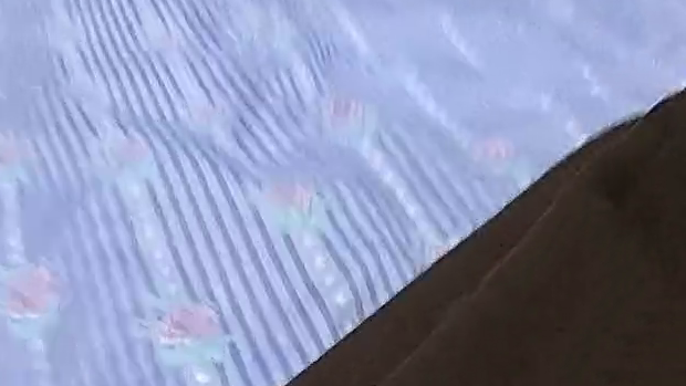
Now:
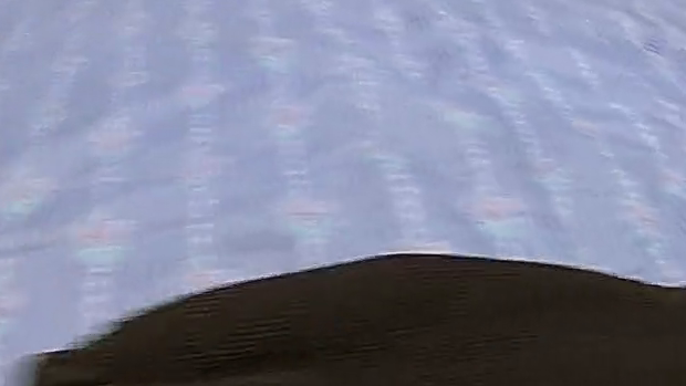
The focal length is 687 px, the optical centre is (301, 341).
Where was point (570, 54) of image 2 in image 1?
[433, 21]
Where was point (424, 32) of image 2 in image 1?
[219, 45]
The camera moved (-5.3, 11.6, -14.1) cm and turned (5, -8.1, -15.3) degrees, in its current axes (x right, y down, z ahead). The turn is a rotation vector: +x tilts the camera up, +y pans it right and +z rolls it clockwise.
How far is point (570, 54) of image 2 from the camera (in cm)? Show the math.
Same point in image 1: (433, 21)
Lens distortion: too large to triangulate
Estimated depth ≈ 50.1 cm
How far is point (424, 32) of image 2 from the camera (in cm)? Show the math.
Same point in image 1: (219, 45)
Lens distortion: too large to triangulate
Estimated depth ≈ 50.0 cm
